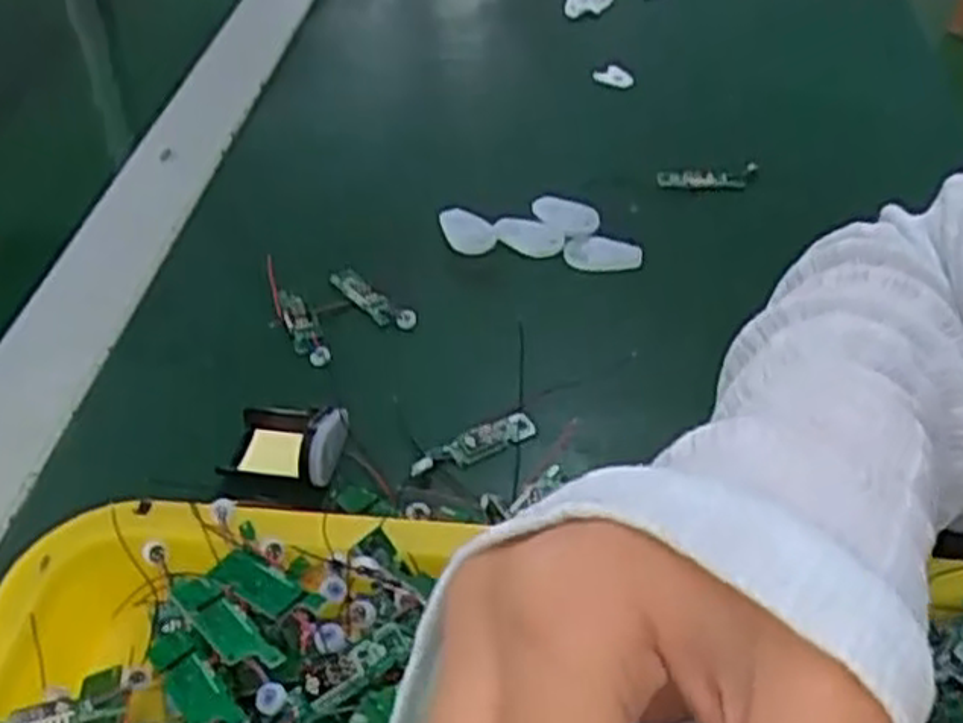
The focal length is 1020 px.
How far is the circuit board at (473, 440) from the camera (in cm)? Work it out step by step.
Edge pixels: (409, 473), (531, 420)
True size: about 5.1 cm
Size in pixels = sqrt((531 - 409)^2 + (473 - 420)^2) = 133 px
Depth = focal length * true size / size in pixels = 1020 * 5.1 / 133 = 39.1 cm
